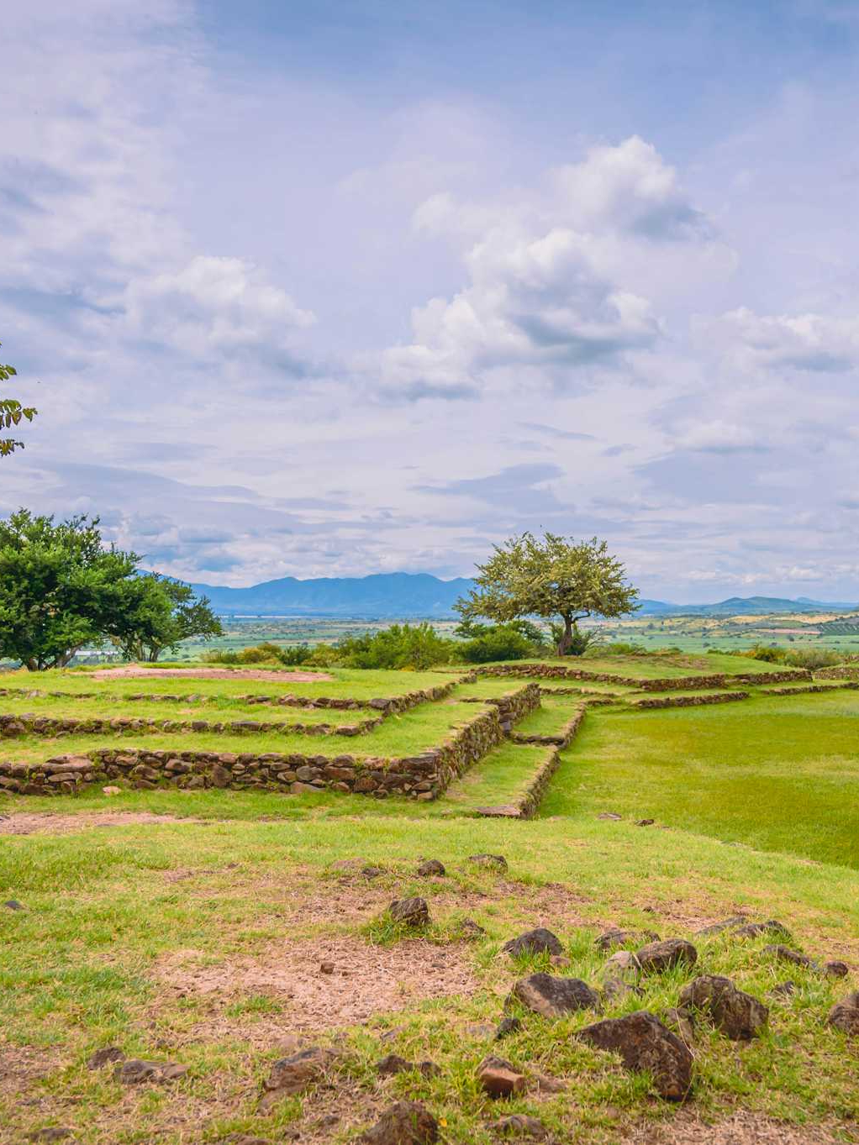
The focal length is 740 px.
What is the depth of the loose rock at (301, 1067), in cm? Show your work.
Edge pixels: (263, 1085), (337, 1057)
Real size ~ 42.5 cm
Size in the image = sqrt((337 - 263)**2 + (1085 - 1057)**2) = 79 px
Distance = focal length * real size / size in the image = 740 * 42.5 / 79 = 398.1 cm
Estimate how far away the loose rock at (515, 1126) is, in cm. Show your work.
Edge pixels: (489, 1125), (546, 1129)
Real size ~ 28.1 cm
Size in the image = sqrt((546 - 489)**2 + (1129 - 1125)**2) = 57 px
Distance = focal length * real size / size in the image = 740 * 28.1 / 57 = 364.8 cm
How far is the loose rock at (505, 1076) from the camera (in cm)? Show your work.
Edge pixels: (476, 1078), (527, 1078)
Real size ~ 26.8 cm
Size in the image = 527 - 476 = 51 px
Distance = focal length * real size / size in the image = 740 * 26.8 / 51 = 388.9 cm
